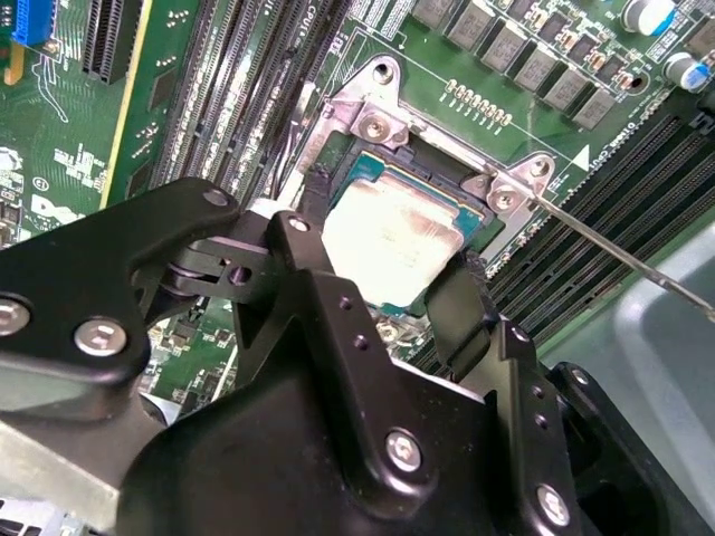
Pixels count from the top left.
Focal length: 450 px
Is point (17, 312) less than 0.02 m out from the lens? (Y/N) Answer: N
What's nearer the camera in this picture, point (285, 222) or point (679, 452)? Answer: point (285, 222)
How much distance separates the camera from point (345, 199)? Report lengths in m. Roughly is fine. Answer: about 0.14 m
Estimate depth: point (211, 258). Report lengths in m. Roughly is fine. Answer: about 0.10 m
